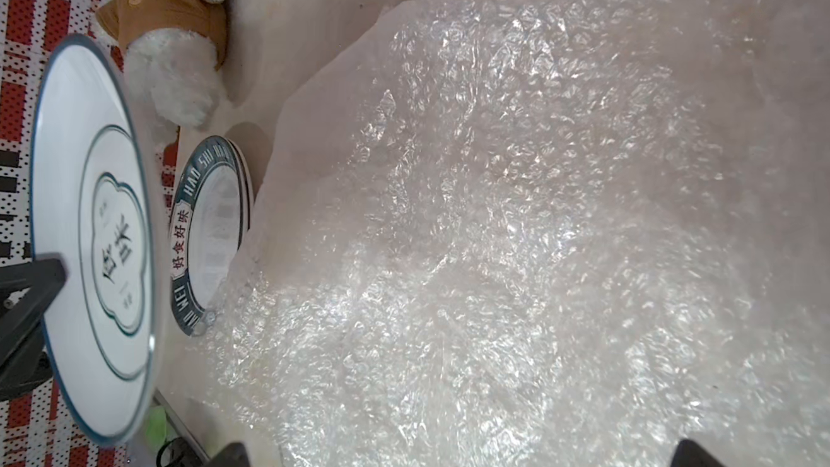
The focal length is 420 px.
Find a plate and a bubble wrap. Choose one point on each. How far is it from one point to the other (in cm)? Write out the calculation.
Plate: at (96, 183), depth ≈ 21.9 cm
Bubble wrap: at (638, 215), depth ≈ 18.9 cm
Gap in the image plane ≈ 26.8 cm
Depth gap = 21.9 - 18.9 = 3.0 cm
Straight-line distance = sqrt(gap in the image plane^2 + depth gap^2) = sqrt(26.8^2 + 3.0^2) = 27.0 cm
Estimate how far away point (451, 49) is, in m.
0.265
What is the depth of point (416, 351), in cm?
26.5
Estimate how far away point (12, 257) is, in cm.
56.6
